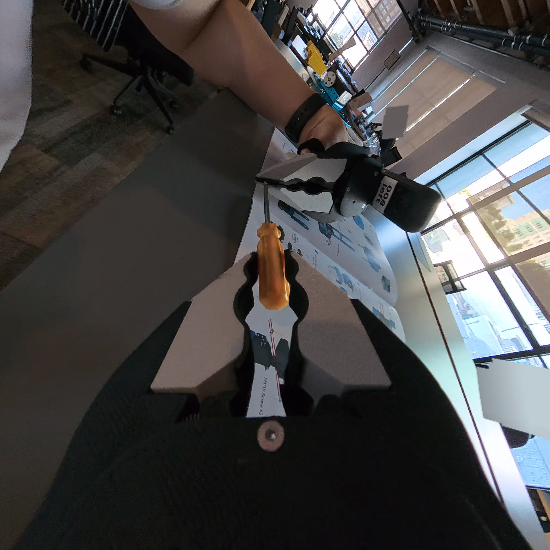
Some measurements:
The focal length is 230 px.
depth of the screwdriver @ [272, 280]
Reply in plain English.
About 5.2 in.
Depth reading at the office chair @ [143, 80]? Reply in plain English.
The camera is 67.3 in from the office chair @ [143, 80].
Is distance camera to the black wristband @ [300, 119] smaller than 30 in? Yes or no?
Yes
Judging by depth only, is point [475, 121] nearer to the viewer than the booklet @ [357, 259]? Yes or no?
No
